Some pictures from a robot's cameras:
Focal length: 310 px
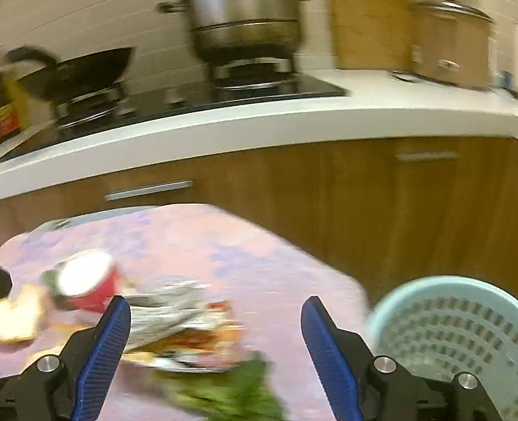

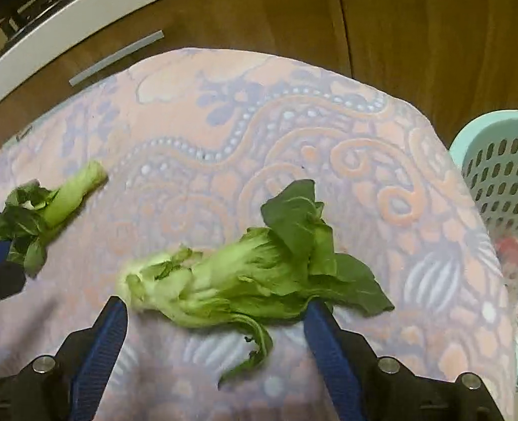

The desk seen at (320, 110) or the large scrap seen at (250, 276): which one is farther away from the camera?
the desk

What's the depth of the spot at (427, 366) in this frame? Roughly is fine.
approx. 10 centimeters

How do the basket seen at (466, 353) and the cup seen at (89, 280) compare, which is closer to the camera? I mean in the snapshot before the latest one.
the cup

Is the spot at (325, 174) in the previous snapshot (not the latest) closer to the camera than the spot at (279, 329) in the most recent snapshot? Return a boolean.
false

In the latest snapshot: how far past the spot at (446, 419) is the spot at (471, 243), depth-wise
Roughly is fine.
approx. 6 centimeters

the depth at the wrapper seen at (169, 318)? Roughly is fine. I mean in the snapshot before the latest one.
approx. 20 centimeters

